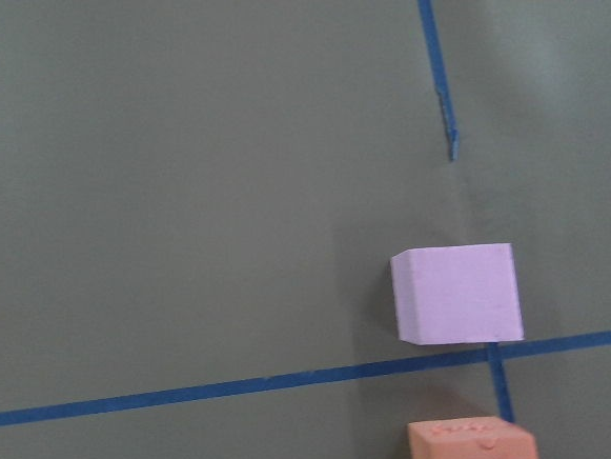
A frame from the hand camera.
Question: Not the length, the width: how wide is the pink block seen at (x=455, y=294)? Measure in mm. A rough figure will do.
Answer: I'd say 72 millimeters.

